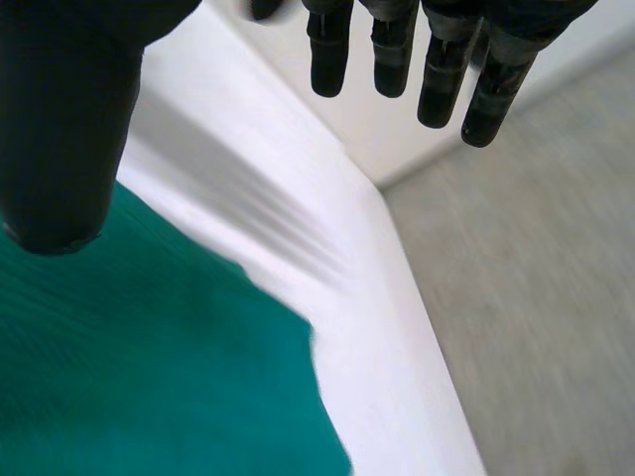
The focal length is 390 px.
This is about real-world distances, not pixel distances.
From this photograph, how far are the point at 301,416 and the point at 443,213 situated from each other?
23.92 inches

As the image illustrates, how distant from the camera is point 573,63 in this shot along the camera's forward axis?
70.6cm

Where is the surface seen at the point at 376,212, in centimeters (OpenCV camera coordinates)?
(11.7, -4.1, 73.5)

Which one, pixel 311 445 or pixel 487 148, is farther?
pixel 487 148

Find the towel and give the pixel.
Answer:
[138,378]

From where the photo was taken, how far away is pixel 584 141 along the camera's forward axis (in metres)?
0.68

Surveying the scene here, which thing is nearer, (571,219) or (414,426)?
(414,426)

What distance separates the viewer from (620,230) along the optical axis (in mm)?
581

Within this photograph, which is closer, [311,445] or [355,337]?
[311,445]

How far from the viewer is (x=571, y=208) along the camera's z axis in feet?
2.09

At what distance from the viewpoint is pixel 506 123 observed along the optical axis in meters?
0.78

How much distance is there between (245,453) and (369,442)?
0.15 metres

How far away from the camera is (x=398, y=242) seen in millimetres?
775

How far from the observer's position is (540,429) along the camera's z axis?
1.739 ft

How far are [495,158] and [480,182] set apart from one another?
6.0 centimetres

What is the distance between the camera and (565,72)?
0.72 meters

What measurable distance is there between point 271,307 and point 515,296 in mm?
493

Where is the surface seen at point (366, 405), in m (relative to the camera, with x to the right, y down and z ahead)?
(0.046, 0.150, 0.343)
